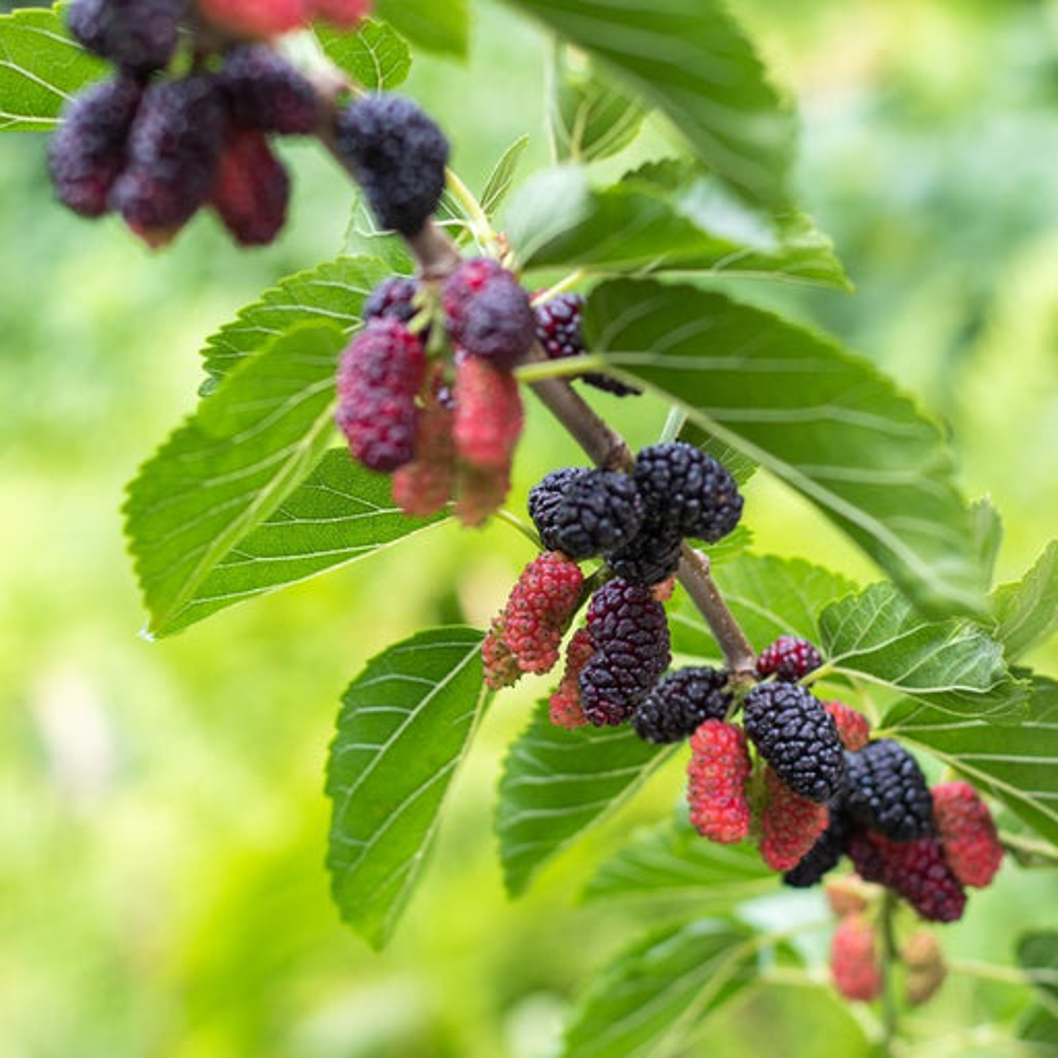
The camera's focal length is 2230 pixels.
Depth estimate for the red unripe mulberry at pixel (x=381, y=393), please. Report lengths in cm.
33.0 centimetres
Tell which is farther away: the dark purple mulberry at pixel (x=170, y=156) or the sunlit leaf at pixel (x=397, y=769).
the sunlit leaf
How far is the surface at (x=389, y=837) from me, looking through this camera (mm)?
442 millimetres
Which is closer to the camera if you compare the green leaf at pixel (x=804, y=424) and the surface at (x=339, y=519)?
the green leaf at pixel (x=804, y=424)
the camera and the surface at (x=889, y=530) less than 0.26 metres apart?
no
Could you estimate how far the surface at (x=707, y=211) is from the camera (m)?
0.332 metres
